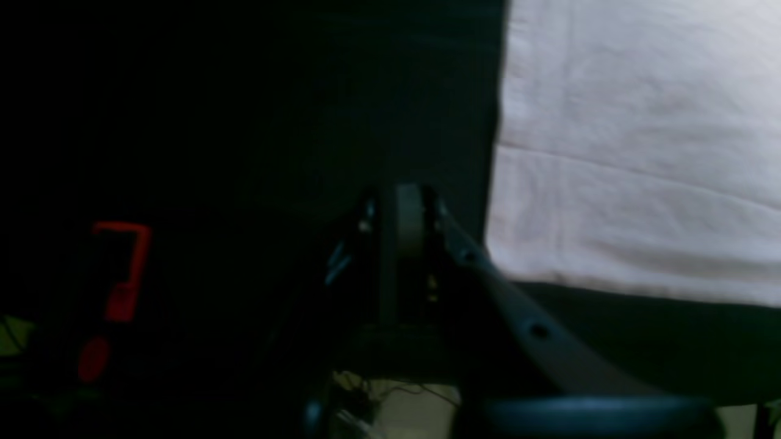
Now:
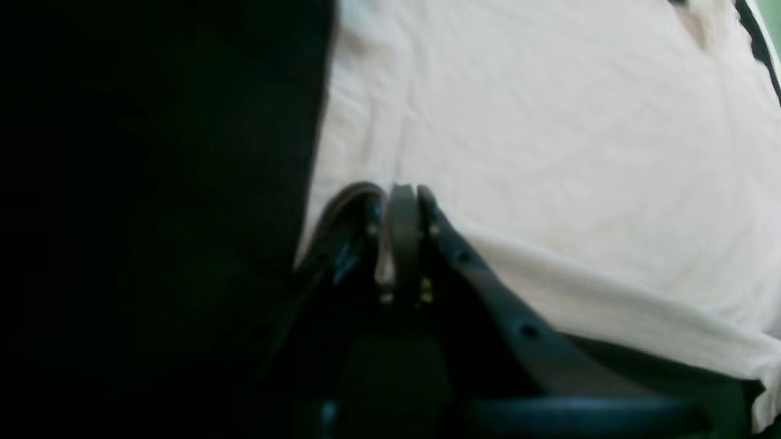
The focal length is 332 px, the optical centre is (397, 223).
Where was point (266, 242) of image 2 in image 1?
[477, 55]
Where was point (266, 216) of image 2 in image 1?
[476, 37]
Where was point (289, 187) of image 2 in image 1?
[490, 18]
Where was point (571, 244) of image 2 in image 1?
[733, 82]
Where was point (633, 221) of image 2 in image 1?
out of view
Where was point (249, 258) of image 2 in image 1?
[466, 64]
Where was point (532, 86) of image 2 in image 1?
out of view
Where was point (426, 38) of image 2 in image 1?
out of view
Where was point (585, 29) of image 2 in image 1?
out of view
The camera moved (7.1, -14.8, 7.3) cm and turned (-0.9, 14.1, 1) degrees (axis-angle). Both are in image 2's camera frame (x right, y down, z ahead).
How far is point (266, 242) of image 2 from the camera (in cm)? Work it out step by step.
Same point in image 1: (477, 55)
Lens distortion: small
With the camera's turn undone = (477, 55) rotated by (0.9, -14.1, -1) degrees = (391, 52)
Shift in y = 52 - 242 = -190 px
Pixels from centre = 52 - 223 = -171 px
Depth = (focal length · move down - pixels from centre · move ahead) / shift = (332 · (-14.8) - (-171) · 7.3) / (-190) = (-4913.6 - (-1248.3)) / (-190) = -3665.3 / (-190) = 19.3 cm
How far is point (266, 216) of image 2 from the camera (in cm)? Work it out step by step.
Same point in image 1: (476, 37)
Lens distortion: small
With the camera's turn undone = (476, 37) rotated by (0.9, -14.1, -1) degrees = (390, 34)
Shift in y = 34 - 216 = -182 px
Pixels from centre = 34 - 223 = -189 px
Depth = (focal length · move down - pixels from centre · move ahead) / shift = (332 · (-14.8) - (-189) · 7.3) / (-182) = (-4913.6 - (-1379.7)) / (-182) = -3533.9 / (-182) = 19.4 cm
